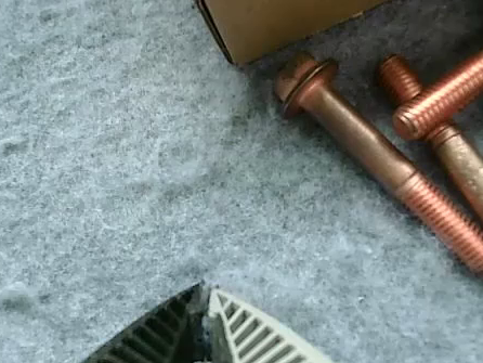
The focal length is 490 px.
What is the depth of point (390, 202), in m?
0.136
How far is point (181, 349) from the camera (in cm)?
11.1
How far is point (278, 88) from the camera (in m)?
0.140
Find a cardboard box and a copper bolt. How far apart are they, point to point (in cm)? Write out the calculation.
Cardboard box: at (257, 8), depth: about 12.3 cm
Copper bolt: at (303, 83), depth: about 13.4 cm
Offset in the image plane: about 2.1 cm
Depth offset = 13.4 - 12.3 = 1.1 cm
Total distance = sqrt(offset in the image plane^2 + depth offset^2) = sqrt(2.1^2 + 1.1^2) = 2.4 cm
